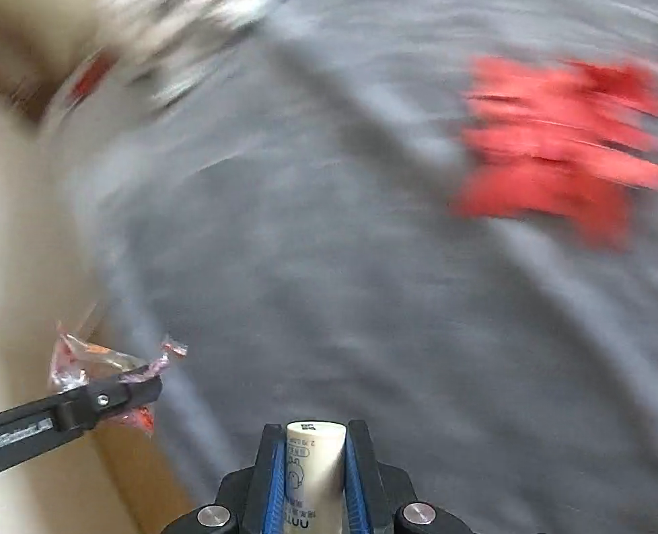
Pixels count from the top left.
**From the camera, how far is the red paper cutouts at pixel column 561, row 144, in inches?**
About 7.7 inches.

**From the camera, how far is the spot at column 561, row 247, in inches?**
About 7.3 inches.

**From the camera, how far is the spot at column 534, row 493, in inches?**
About 5.8 inches.

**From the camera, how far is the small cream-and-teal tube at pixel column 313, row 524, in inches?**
About 3.9 inches.

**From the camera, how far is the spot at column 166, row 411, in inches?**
About 9.1 inches.

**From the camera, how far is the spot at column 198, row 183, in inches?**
About 11.4 inches.

